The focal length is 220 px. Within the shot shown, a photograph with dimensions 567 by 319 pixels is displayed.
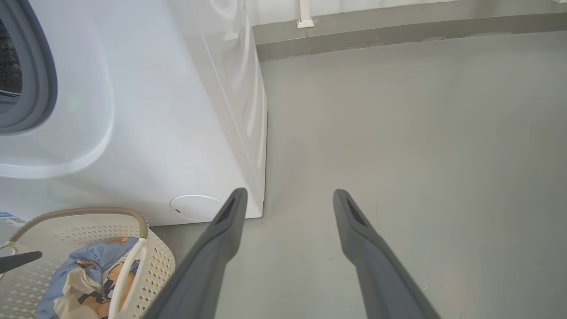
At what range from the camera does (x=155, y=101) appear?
221mm

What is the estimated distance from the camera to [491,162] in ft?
1.512

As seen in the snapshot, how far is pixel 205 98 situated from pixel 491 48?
3.357 feet

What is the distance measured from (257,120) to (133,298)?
14.30 inches

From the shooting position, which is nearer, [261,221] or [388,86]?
[261,221]

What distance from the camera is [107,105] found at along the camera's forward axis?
0.769 ft

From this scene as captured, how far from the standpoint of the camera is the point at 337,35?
2.689 ft

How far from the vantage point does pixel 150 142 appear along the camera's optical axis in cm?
26.6

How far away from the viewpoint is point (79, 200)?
1.208 feet

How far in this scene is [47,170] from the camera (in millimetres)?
313

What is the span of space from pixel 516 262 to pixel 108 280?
2.276ft

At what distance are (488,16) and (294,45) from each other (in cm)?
73.8

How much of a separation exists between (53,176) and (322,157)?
1.627 feet

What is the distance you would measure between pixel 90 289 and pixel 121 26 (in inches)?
17.01

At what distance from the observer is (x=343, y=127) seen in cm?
59.2

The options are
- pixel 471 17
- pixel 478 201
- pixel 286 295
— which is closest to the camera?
pixel 286 295

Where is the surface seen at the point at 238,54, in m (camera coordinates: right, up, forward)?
(-0.074, 0.171, 0.361)

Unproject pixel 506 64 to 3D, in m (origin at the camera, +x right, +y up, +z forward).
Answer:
(0.725, 0.303, 0.674)

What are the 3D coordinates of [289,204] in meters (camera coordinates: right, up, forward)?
(0.014, -0.099, 0.467)

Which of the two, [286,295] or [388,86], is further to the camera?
[388,86]

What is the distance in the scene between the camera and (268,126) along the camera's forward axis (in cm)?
63.4

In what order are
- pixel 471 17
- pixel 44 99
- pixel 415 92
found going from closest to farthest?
pixel 44 99 → pixel 415 92 → pixel 471 17

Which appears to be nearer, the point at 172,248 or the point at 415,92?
the point at 172,248
